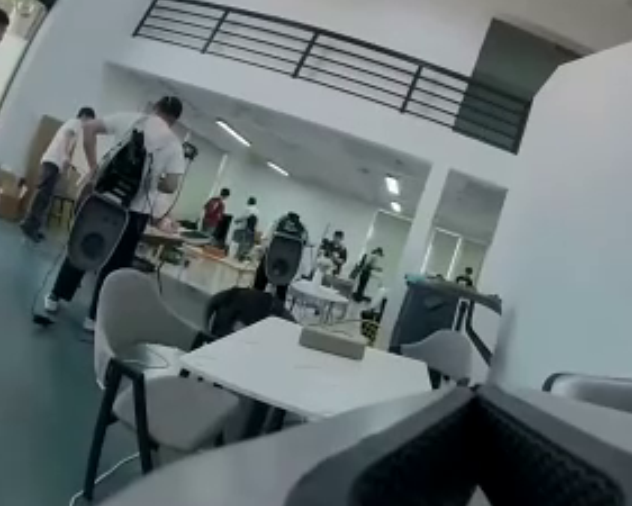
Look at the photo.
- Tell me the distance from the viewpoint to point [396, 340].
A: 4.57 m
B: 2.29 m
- B
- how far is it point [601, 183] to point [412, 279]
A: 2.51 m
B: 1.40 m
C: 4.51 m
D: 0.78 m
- B
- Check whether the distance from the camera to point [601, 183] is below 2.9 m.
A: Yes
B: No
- A
